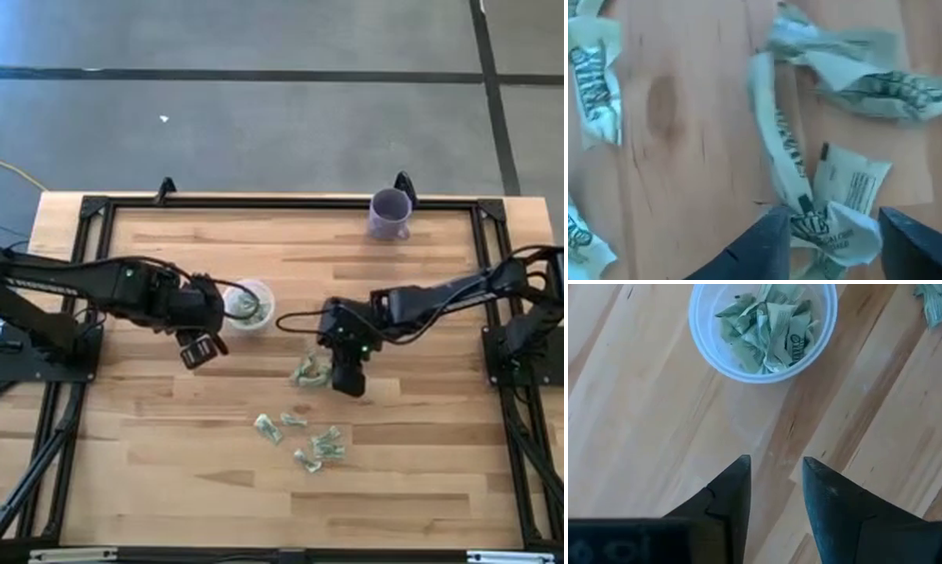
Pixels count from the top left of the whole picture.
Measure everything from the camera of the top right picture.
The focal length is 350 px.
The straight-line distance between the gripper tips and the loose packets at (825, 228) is 0.4cm.
